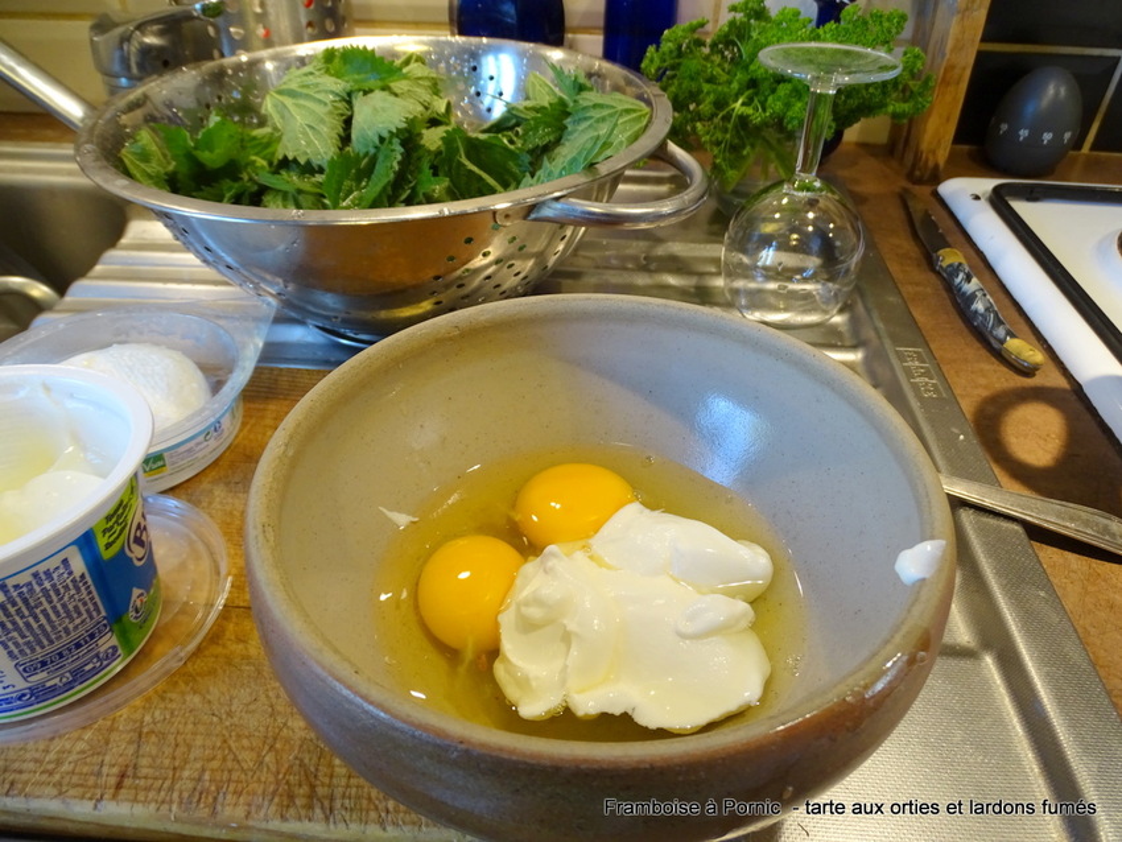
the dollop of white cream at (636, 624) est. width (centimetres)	8.8
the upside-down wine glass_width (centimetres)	5.6
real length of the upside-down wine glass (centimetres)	14.8
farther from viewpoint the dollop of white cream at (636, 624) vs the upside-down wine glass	upside-down wine glass
